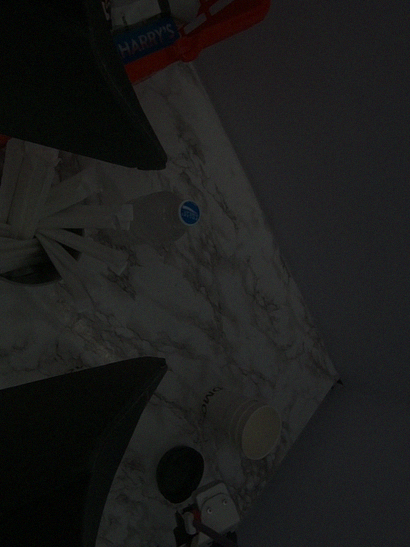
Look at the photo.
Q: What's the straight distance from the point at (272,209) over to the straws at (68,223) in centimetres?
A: Roughly 45.6 cm
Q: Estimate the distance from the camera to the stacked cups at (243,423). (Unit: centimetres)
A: Roughly 52.6 cm
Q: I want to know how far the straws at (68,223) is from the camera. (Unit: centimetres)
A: Roughly 34.2 cm
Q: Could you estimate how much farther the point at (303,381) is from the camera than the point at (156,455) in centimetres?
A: Roughly 22.5 cm
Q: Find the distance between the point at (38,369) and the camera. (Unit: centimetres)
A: Roughly 47.6 cm
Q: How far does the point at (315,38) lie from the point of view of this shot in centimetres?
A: Roughly 43.3 cm
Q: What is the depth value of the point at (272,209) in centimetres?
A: Roughly 68.9 cm
